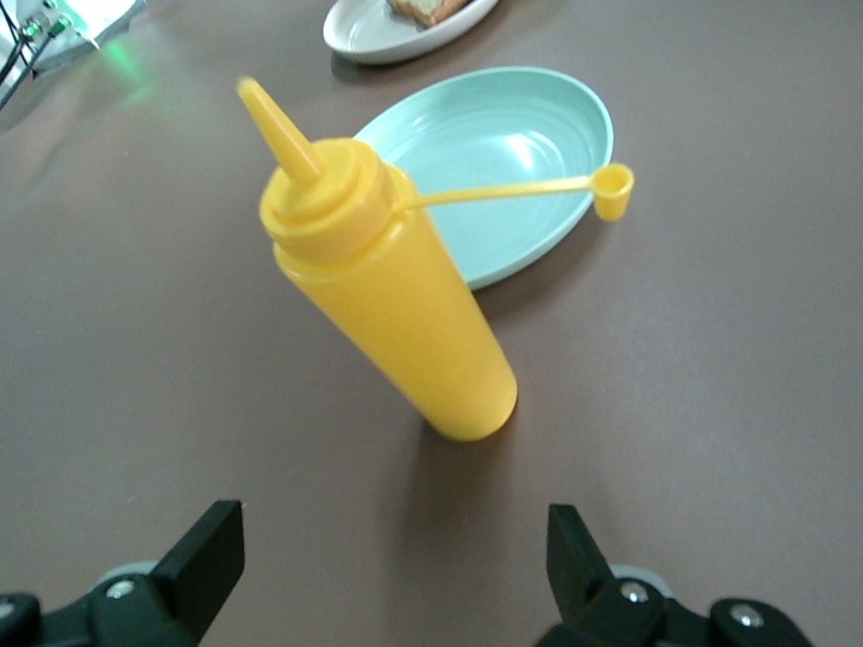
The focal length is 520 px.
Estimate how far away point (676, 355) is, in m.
0.239
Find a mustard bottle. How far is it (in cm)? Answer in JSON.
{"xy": [370, 259], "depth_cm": 14.5}
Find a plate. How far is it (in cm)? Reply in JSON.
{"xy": [364, 30], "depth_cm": 54.4}
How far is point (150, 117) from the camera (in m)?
0.637
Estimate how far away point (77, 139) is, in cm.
68.8
